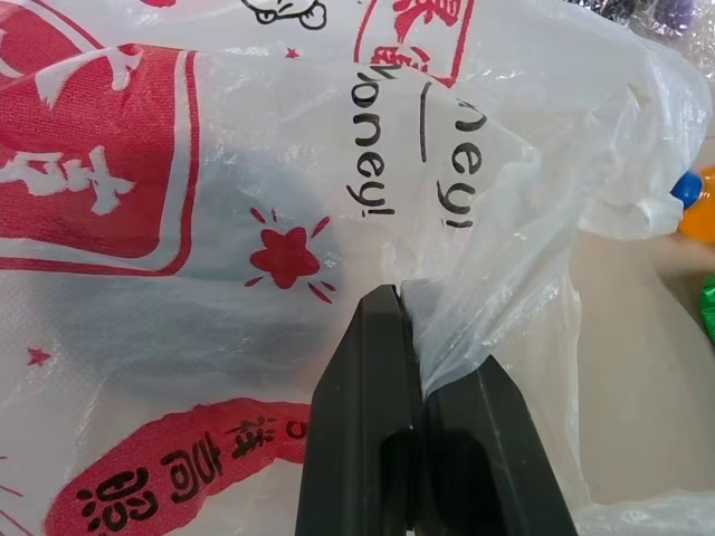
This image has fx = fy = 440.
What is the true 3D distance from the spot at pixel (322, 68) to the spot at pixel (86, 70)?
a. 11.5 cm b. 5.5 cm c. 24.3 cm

b

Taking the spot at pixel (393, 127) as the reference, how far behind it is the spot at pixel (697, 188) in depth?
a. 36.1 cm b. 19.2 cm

b

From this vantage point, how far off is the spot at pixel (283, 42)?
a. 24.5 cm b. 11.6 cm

b

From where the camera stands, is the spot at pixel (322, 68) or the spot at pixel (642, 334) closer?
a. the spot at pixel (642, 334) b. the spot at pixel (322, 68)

b

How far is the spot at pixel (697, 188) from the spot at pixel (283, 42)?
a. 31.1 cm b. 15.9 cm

a

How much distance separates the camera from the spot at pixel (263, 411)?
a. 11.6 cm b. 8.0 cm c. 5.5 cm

a

